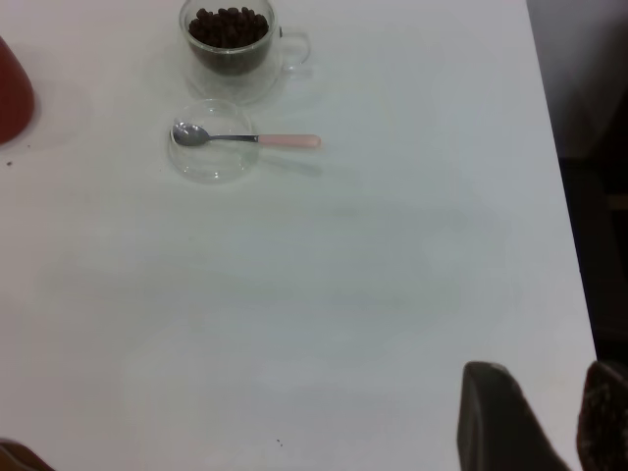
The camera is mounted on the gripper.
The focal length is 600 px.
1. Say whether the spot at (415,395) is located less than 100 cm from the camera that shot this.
Yes
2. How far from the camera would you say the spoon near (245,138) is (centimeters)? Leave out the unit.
55.9
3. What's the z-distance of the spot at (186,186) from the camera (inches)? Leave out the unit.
21.0
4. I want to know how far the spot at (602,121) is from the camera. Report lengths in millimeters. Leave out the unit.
880
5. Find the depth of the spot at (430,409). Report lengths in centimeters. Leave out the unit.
45.3
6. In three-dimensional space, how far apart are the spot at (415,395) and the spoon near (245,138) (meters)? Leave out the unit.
0.275
